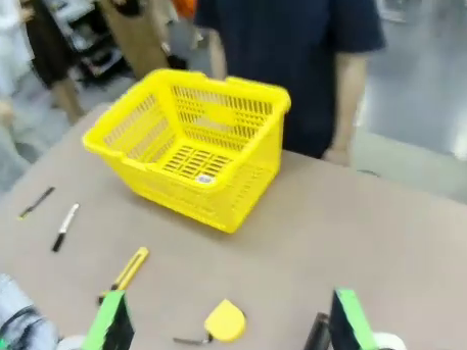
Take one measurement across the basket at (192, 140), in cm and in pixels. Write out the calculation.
Physical span ≈ 36.9 cm
Opposite edges: (117, 101), (277, 170)
Span in the image = √((277 - 117)² + (170 - 101)²) = 174 px
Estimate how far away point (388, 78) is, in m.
2.373
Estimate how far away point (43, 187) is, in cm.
95.4
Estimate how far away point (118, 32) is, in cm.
201.9
